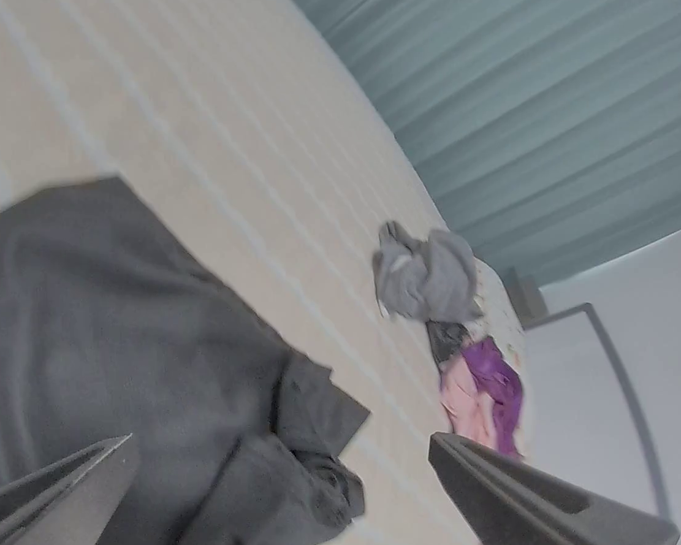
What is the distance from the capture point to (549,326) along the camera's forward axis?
4.388ft

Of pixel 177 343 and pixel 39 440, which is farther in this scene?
pixel 177 343

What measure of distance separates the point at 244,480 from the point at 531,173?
1.70 metres

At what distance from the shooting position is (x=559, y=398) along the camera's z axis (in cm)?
101.4

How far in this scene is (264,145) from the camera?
366mm

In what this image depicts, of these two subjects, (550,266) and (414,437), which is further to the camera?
(550,266)

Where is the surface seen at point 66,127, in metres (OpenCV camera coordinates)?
(-0.188, -0.107, 0.162)

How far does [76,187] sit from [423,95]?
154.8 centimetres

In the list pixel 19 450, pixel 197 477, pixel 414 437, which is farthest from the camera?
pixel 414 437

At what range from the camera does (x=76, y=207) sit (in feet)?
0.48

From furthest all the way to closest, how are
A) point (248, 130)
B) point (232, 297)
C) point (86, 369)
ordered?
point (248, 130) → point (232, 297) → point (86, 369)

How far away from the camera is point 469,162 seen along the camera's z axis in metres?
1.47

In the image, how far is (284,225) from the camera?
0.33 metres

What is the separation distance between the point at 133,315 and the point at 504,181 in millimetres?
1672

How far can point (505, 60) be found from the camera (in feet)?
3.96

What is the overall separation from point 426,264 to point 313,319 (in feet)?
0.77

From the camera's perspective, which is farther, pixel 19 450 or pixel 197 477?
pixel 197 477

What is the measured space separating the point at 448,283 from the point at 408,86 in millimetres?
1252

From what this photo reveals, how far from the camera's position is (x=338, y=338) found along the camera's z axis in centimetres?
33.4

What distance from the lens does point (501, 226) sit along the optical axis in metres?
1.58

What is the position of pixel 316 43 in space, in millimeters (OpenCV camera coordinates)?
(-53, -750, 915)

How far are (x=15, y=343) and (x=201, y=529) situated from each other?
0.450ft

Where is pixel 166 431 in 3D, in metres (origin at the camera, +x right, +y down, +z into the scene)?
(-0.091, 0.086, 0.141)
